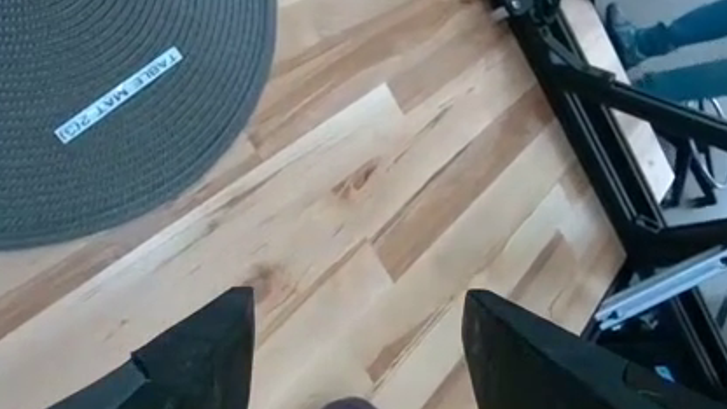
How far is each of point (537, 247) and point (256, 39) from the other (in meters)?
0.33

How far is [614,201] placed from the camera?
0.64m

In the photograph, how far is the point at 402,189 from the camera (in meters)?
0.46

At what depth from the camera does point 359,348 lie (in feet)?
1.31

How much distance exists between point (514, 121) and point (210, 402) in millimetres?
536

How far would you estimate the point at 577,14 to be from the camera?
659mm

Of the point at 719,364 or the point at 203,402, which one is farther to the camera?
the point at 719,364

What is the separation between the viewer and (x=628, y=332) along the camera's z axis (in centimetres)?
69.9

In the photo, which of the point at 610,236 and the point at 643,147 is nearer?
the point at 610,236

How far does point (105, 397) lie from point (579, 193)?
2.010 ft

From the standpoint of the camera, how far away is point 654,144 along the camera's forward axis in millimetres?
723

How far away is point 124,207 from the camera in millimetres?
316

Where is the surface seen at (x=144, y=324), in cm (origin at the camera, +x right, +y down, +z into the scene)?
(-12.5, 6.8, 31.1)

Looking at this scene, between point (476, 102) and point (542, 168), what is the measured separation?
10.6 centimetres

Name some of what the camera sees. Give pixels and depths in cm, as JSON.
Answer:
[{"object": "small white label", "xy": [119, 97], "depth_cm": 32.6}]

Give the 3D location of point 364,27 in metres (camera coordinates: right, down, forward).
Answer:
(0.000, -0.144, 0.467)

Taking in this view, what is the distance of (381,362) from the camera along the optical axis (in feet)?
1.35

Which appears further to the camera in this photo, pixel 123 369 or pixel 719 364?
pixel 719 364
